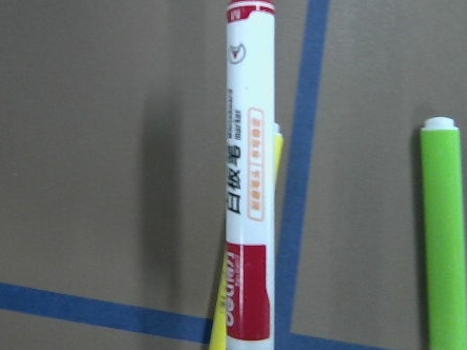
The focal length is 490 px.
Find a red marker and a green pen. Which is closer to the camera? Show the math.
Red marker: at (250, 103), depth ≈ 13.6 cm
Green pen: at (440, 135), depth ≈ 21.2 cm
Compare the depths: 13.6 < 21.2
Answer: red marker
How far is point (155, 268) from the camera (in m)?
0.207
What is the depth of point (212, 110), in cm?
21.7
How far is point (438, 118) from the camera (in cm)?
21.7
